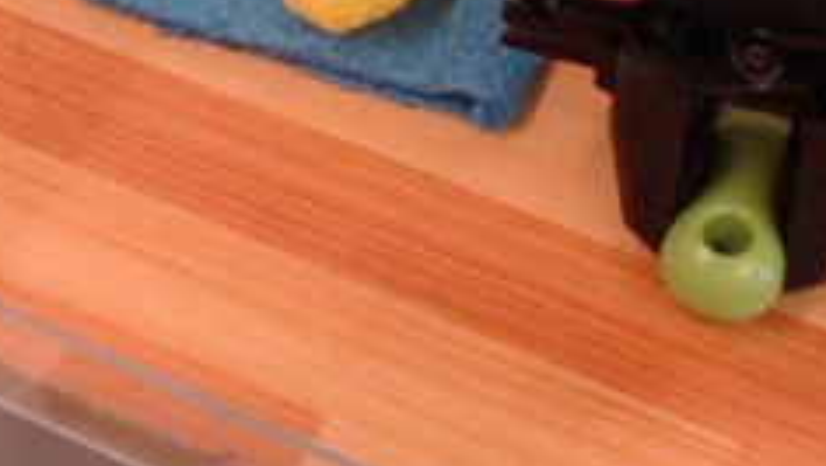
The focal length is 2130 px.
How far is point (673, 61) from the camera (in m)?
0.39
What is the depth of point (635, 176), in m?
0.41
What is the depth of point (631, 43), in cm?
39.2
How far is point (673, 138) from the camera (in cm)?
39.7
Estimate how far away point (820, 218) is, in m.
0.40
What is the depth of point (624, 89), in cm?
39.4
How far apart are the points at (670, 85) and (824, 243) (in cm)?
4.5
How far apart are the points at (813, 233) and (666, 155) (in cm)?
3.1
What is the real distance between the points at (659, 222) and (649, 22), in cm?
4.6
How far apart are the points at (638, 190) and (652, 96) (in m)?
0.03
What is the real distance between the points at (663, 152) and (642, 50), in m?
0.02
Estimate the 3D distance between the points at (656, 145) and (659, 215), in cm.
2.0
